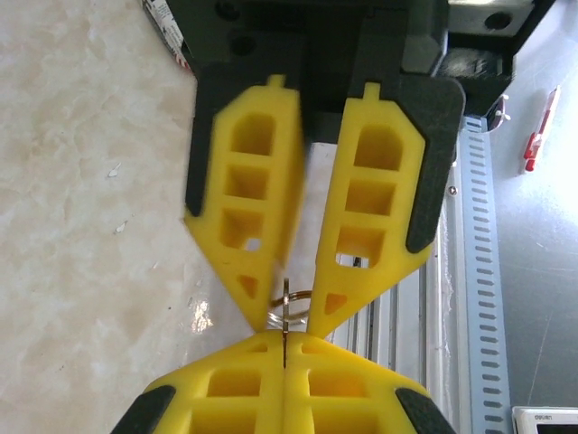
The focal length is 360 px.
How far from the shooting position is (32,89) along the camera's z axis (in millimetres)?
321

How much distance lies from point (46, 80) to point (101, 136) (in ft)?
0.252

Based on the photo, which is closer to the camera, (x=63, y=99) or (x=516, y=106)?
(x=63, y=99)

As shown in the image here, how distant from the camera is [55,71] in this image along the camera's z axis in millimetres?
331

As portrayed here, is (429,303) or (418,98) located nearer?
(418,98)

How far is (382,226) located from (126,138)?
302 millimetres

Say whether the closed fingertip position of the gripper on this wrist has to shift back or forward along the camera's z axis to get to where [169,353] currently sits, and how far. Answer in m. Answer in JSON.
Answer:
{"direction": "forward", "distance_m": 0.182}

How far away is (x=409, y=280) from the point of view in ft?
1.091

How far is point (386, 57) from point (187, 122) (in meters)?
0.289

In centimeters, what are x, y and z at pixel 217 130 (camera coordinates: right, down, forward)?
(-1.7, -2.2, 8.9)

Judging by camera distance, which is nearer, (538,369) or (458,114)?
(458,114)

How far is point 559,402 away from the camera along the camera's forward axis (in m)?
0.320

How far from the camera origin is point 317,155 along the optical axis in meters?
0.356

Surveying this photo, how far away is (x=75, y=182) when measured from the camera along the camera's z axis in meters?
0.303

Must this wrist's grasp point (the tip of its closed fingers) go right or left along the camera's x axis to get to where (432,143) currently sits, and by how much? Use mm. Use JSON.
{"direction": "right", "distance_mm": 33}

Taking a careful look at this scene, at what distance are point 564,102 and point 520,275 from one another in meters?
0.252

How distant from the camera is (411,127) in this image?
82 millimetres

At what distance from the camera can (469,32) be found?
0.095 m

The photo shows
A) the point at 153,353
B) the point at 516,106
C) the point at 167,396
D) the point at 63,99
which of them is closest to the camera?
the point at 167,396

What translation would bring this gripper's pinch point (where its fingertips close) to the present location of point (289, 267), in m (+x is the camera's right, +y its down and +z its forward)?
(0.005, 0.007, 0.221)

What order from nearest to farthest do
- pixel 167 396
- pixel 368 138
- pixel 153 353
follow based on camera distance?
pixel 167 396, pixel 368 138, pixel 153 353

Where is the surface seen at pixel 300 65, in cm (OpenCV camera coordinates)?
(0.4, -3.9, 8.8)

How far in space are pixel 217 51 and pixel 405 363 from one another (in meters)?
0.296

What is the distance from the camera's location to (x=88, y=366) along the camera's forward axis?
262 mm

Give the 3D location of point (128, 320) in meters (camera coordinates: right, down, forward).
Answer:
(-0.121, 0.079, 0.277)

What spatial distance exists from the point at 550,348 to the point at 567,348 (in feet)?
0.060

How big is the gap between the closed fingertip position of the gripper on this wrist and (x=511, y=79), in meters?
0.099
